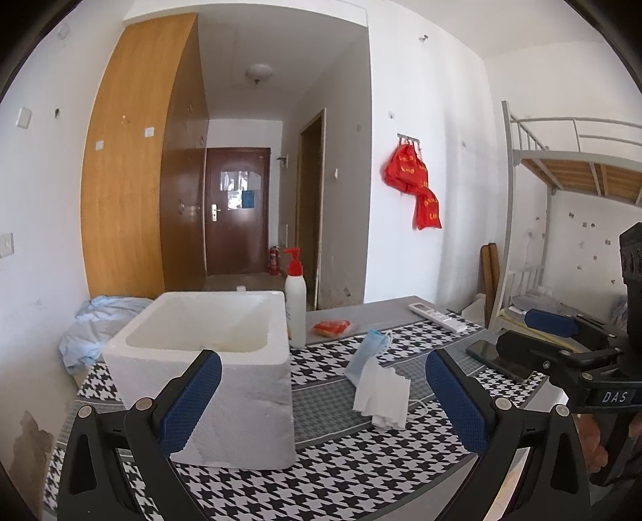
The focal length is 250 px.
What's the z-distance of the surface at 236,136 from the camera?
Options: 1.7 meters | 3.3 meters | 1.2 meters | 2.3 meters
Answer: 3.3 meters
Depth to the surface at 400,188, please.
Options: 3.2 meters | 1.5 meters
Answer: 1.5 meters
please estimate depth for the surface at 240,182
Options: 1.8 meters | 3.5 meters
Answer: 3.5 meters
Based on this photo, what's the distance between the surface at 270,144 and the surface at 240,182?
Options: 0.4 meters | 0.8 meters
Answer: 0.8 meters
I want to know how far the surface at 400,188 is from the surface at 182,115.
Options: 1.0 meters | 1.7 meters | 2.9 meters
Answer: 1.7 meters
Tell me how far into the scene the surface at 240,245 sits, measured from the camera.
Options: 0.4 meters | 1.8 meters | 0.8 meters | 3.8 meters
Answer: 3.8 meters
